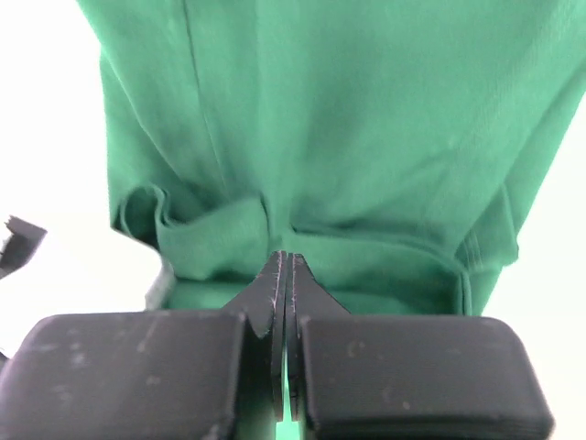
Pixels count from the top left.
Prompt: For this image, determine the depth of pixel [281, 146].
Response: About 6.9 in.

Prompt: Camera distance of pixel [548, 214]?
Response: About 6.8 in.

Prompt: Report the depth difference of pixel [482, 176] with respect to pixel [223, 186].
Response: About -1.8 in.

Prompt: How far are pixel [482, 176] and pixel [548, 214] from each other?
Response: About 1.7 in.

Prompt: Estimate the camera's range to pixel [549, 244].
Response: About 7.0 in.

